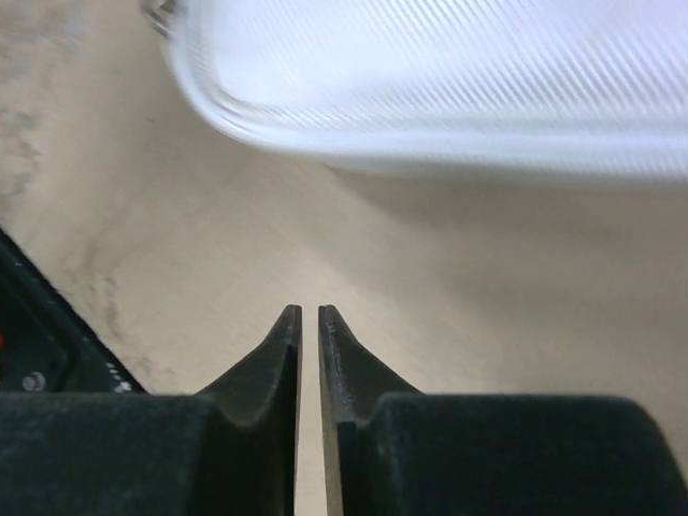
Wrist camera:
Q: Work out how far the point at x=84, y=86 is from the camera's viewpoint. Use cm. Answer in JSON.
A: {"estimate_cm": 28.0}
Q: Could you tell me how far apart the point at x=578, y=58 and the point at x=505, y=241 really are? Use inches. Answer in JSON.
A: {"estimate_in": 3.8}
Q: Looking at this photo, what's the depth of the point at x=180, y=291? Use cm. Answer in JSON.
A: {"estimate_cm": 26.4}
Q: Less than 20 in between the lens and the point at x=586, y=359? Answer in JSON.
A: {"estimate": true}
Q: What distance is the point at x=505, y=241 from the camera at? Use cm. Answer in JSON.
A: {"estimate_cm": 19.9}
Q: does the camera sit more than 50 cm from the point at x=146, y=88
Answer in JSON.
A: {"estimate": false}
